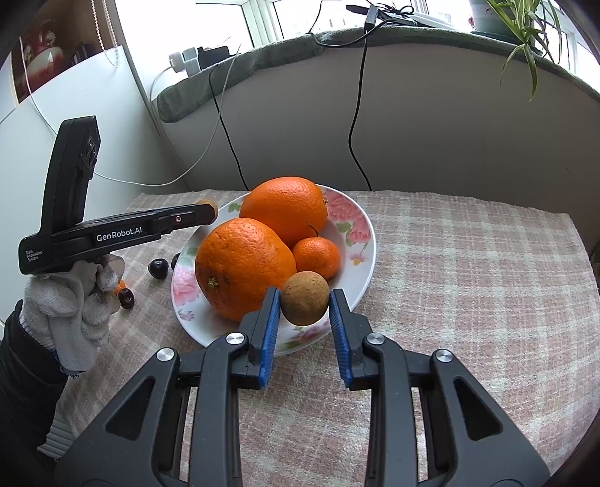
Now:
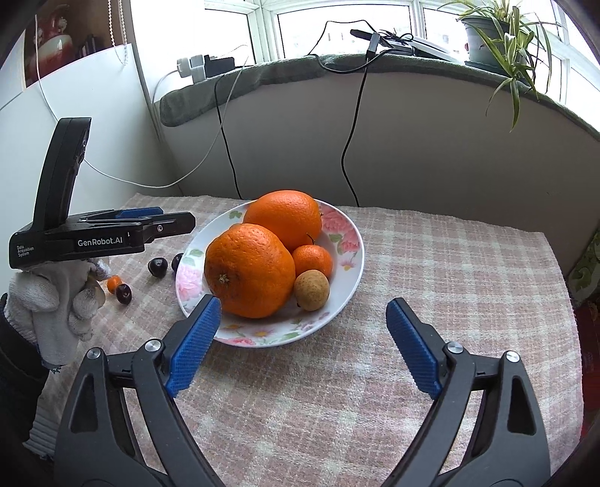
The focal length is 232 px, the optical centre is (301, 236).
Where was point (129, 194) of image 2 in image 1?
[133, 195]
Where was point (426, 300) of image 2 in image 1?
[448, 296]
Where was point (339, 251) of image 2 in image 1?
[348, 242]
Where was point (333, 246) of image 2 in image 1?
[341, 237]
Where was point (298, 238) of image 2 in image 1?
[300, 231]
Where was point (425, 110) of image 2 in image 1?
[434, 83]
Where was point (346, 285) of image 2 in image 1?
[356, 281]
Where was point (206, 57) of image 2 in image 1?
[200, 49]
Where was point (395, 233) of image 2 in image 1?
[411, 219]
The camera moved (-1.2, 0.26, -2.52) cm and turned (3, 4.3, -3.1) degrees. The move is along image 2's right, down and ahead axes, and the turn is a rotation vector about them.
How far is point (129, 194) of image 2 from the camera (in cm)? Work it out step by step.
Match in image 1: (133, 195)
Lens distortion: too large to triangulate
Estimated depth: about 44.5 cm
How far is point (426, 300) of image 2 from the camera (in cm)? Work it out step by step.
Match in image 1: (448, 296)
Lens distortion: too large to triangulate
Estimated depth: about 18.1 cm
